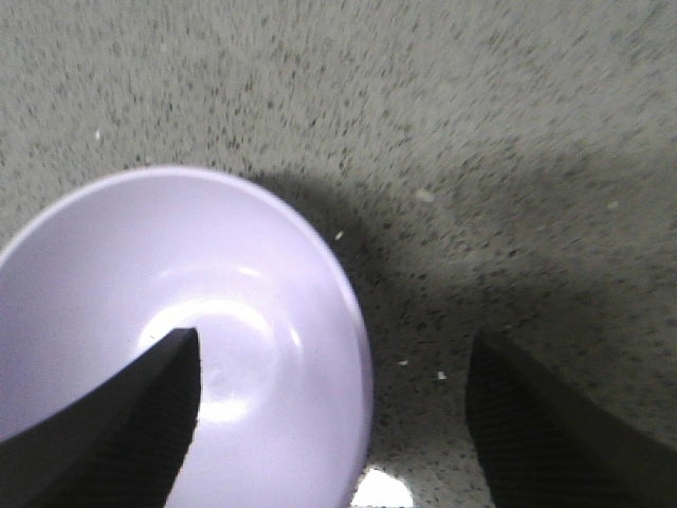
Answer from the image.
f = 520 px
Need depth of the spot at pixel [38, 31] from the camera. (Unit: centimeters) about 25.9cm
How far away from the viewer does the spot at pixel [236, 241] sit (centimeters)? about 18.8cm
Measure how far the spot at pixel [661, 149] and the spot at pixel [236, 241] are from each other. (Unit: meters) about 0.158m
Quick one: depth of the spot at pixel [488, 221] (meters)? about 0.198m
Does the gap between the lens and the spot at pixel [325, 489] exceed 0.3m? no
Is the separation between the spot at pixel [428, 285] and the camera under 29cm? yes
